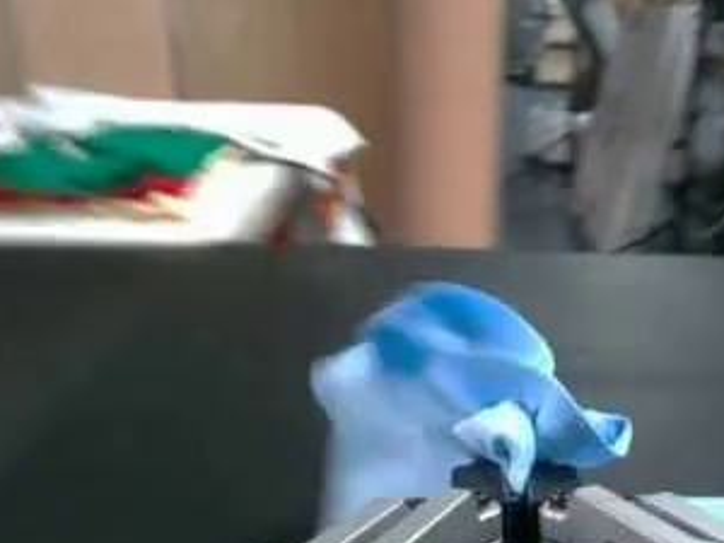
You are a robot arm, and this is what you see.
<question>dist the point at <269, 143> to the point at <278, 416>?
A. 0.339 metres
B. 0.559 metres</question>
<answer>B</answer>
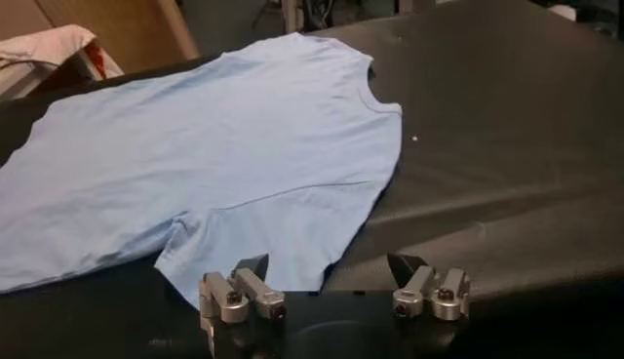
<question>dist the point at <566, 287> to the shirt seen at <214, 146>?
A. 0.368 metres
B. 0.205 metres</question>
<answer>A</answer>
